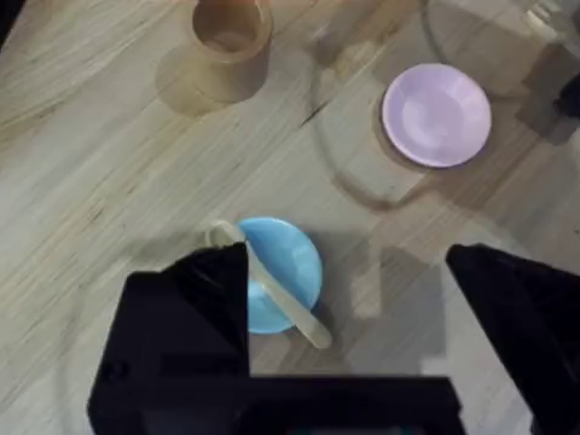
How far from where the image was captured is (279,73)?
33.8 centimetres

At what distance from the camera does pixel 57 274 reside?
0.292 metres

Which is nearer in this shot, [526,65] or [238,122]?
[238,122]

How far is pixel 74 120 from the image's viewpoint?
1.027 ft

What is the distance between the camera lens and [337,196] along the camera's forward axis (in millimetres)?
325

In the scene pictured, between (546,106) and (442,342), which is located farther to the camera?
(546,106)

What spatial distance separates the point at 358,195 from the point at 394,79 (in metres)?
0.097

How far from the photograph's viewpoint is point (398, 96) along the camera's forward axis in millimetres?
336

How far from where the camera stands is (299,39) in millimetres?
345

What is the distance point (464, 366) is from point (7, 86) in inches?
15.20

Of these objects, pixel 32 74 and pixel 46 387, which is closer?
pixel 46 387

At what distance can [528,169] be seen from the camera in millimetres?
346

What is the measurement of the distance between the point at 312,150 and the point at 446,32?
0.478 ft

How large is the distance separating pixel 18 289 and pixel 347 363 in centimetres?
23.2

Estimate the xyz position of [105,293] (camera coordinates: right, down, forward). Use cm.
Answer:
(-12.7, 5.2, 29.4)

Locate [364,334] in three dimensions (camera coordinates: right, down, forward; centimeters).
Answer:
(5.1, 8.1, 31.0)

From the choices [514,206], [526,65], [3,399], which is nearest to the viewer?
[3,399]

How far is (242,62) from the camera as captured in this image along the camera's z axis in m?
0.277

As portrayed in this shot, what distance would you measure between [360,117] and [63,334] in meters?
0.263

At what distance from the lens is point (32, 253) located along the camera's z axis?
0.292m

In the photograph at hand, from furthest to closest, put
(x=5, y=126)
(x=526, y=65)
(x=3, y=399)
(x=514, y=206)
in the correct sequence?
1. (x=526, y=65)
2. (x=514, y=206)
3. (x=5, y=126)
4. (x=3, y=399)

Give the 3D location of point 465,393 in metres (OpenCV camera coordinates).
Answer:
(0.119, 0.120, 0.311)

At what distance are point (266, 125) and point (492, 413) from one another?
25.5 centimetres
